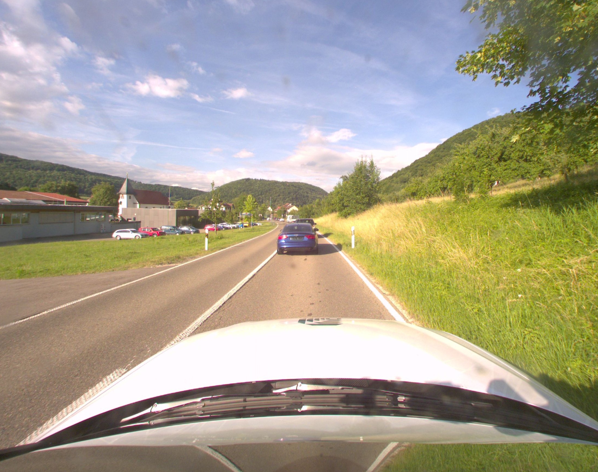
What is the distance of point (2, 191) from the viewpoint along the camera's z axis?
191ft

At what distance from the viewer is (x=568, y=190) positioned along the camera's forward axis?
7828mm

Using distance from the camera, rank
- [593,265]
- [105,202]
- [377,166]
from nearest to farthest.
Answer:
[593,265], [377,166], [105,202]

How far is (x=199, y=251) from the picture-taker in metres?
13.4

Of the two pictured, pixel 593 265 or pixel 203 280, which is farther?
pixel 203 280

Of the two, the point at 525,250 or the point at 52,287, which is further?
the point at 52,287

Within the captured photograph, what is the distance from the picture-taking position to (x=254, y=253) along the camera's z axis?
12267 mm

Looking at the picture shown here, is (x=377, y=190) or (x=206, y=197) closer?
(x=377, y=190)

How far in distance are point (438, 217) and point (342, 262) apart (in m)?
6.68

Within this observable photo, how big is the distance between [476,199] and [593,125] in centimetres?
805

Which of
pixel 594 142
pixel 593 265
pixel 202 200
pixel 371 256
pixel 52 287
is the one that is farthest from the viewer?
pixel 202 200

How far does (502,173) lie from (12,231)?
59007 millimetres

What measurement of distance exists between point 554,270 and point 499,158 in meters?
34.9

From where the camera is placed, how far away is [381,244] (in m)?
11.1

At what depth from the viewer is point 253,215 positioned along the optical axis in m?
66.0

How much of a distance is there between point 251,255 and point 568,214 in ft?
33.7

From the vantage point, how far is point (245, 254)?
12056 mm

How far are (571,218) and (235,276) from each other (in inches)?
330

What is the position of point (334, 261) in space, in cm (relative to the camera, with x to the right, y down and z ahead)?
(132, 89, 954)

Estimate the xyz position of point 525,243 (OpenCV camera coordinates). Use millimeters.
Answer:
(5515, 184, 6101)

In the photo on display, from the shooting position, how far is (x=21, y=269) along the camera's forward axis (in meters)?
13.2

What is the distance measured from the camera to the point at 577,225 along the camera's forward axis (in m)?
5.41

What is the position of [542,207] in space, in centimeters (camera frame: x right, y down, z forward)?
(731, -83, 740)
